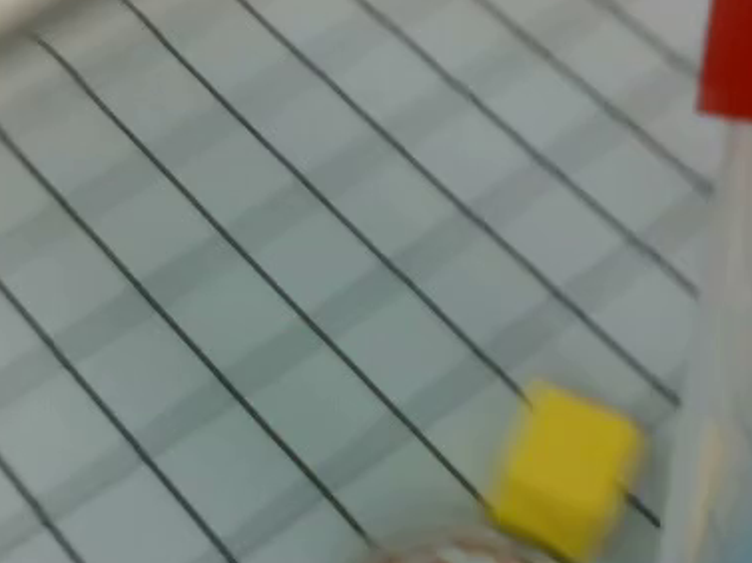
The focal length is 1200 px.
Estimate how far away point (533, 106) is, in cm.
49.6
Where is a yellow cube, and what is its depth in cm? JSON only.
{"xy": [569, 468], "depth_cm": 37.9}
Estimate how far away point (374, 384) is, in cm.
42.9
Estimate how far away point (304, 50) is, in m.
0.51
